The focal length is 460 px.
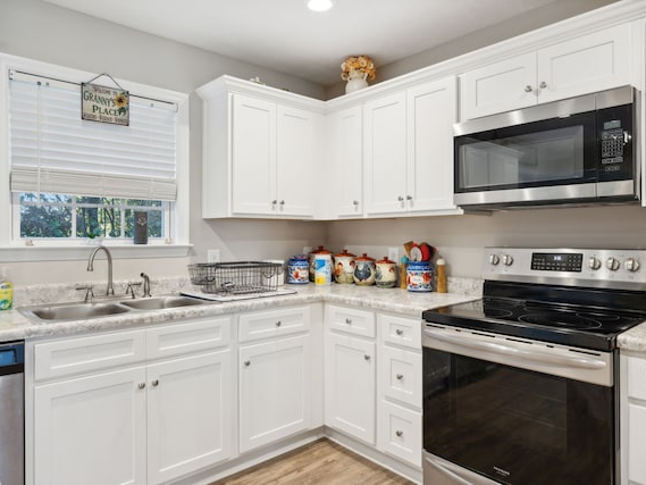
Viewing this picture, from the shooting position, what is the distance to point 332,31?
2.76 m

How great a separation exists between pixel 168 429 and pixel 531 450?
1.56 m

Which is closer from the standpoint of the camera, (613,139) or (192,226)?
(613,139)

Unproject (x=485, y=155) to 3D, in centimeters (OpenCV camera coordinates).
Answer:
(80, -43, 232)

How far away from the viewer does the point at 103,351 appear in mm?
1945

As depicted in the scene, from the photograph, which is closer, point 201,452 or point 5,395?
point 5,395

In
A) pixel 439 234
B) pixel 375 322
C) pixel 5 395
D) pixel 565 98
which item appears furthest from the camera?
pixel 439 234

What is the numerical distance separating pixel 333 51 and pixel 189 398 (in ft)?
7.51

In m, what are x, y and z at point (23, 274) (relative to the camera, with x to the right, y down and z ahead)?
(-1.51, 0.16, 2.30)

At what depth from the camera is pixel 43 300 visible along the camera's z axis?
91.4 inches

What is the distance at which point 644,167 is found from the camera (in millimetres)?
1894

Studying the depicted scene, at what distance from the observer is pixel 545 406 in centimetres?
180

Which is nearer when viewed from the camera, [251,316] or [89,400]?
[89,400]

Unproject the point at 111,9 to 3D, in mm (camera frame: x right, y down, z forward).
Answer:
(-1128, -1242, 2449)

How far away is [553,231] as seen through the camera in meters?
2.44

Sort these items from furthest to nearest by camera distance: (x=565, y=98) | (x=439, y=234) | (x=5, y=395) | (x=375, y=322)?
(x=439, y=234) → (x=375, y=322) → (x=565, y=98) → (x=5, y=395)

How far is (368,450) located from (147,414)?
1251 mm

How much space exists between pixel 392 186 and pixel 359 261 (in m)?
0.62

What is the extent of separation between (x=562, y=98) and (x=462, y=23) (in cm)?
89

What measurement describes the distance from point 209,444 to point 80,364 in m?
0.78

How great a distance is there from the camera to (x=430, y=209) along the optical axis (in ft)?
8.68

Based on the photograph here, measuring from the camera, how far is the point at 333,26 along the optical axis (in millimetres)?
2697

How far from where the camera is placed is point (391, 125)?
2846 millimetres
